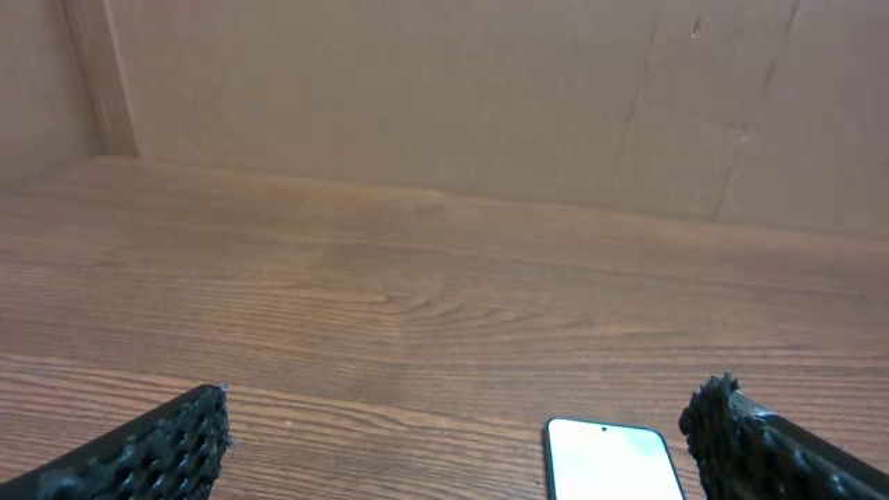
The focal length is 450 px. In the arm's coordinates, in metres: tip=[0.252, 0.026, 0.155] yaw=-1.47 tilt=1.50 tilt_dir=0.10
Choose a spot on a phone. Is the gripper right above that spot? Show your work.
Phone: at (609, 463)
Going straight down, the gripper lands: below the picture
Gap right in the picture ≈ 0.112 m
Gap up in the picture ≈ 0.102 m
Picture right, in the arm's axes = (cos(yaw), sin(yaw)) = (cos(-1.47), sin(-1.47)) = (0.101, -0.995)
Picture up, in the arm's axes = (-sin(yaw), cos(yaw)) = (0.995, 0.101)
Move = gap right × picture right + gap up × picture up = 0.112 × (0.101, -0.995) + 0.102 × (0.995, 0.101) = (0.113, -0.101) m
Target = tip + move = (0.252, 0.026) + (0.113, -0.101) = (0.365, -0.075) m
Length of the move = √(0.113² + (-0.101)²) = 0.152 m
Lined up (within 0.02 m)? 0.152 ≥ 0.02, so no
